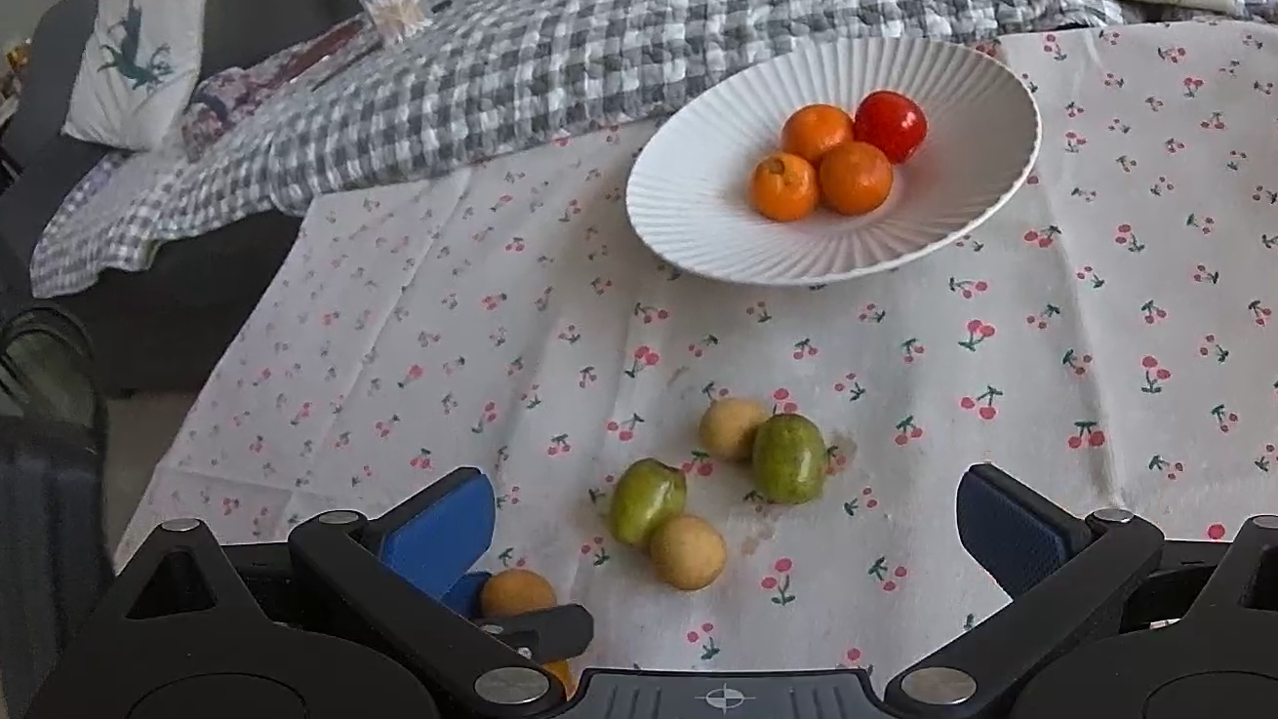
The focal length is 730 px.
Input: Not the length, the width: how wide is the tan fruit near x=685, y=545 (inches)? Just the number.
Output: 1.1
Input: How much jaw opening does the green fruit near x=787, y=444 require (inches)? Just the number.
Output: 1.1
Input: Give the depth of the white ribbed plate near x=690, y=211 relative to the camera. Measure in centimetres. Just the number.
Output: 38.3
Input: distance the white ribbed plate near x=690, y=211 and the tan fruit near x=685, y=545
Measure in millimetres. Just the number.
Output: 191
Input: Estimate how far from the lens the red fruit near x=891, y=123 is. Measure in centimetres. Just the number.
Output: 36.5
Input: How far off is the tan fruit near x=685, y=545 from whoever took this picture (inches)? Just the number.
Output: 9.7
